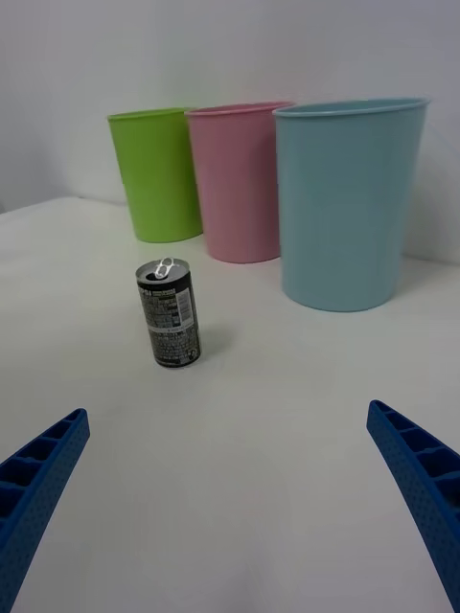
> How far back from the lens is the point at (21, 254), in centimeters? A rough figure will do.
74 cm
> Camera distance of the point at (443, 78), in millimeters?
457 mm
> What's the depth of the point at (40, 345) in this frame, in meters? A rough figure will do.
0.45 m
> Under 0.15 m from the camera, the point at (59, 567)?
no
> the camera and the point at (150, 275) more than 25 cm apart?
yes
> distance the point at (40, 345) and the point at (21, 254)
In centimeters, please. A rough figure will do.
37 cm
